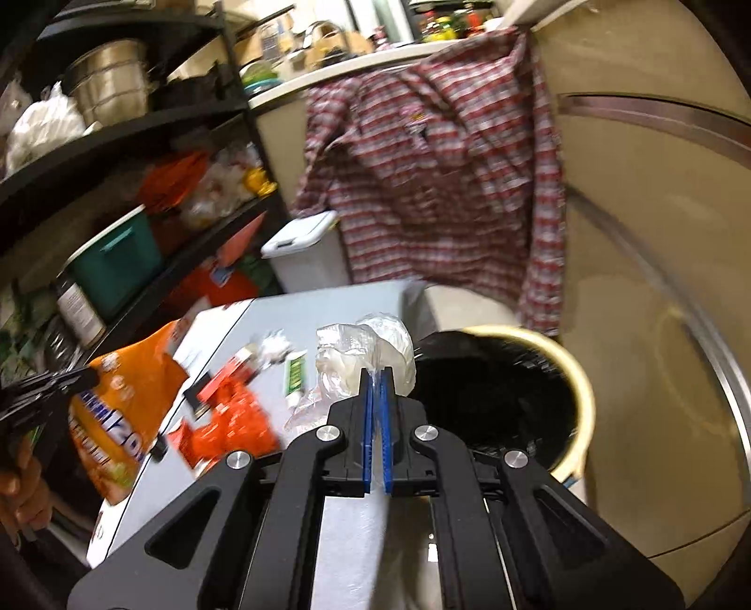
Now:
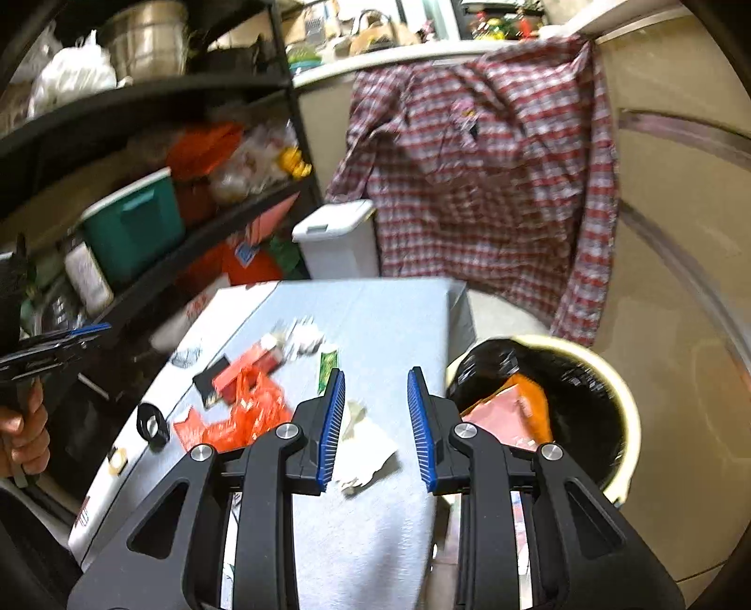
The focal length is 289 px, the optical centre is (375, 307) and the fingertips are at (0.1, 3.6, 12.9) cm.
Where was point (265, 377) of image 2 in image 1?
[242, 386]
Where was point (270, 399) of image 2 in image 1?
[245, 403]
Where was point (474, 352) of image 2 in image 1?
[423, 346]
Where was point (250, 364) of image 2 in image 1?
[228, 376]
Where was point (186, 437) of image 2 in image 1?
[178, 445]
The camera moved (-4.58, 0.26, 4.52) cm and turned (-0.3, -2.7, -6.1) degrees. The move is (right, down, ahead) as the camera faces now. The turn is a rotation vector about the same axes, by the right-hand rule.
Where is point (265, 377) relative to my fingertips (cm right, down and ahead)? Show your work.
In image 1: (242, 386)
Lens distortion: too large to triangulate
Depth ≈ 31.5 cm
Right of the camera ≈ -13.0 cm
Down from the camera ≈ 8.2 cm
Offset = (right, down, depth) - fingertips = (-13.0, 8.2, 31.5) - (0.1, 3.6, 12.9) = (-13.1, 4.6, 18.6) cm
Between the fingers? no
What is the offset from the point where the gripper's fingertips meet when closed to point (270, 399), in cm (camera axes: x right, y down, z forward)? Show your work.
In image 1: (245, 403)
Lens distortion: too large to triangulate
Depth ≈ 27.3 cm
Right of the camera ≈ -10.8 cm
Down from the camera ≈ 9.4 cm
Offset = (right, down, depth) - fingertips = (-10.8, 9.4, 27.3) - (0.1, 3.6, 12.9) = (-10.9, 5.8, 14.4) cm
Between the fingers? no
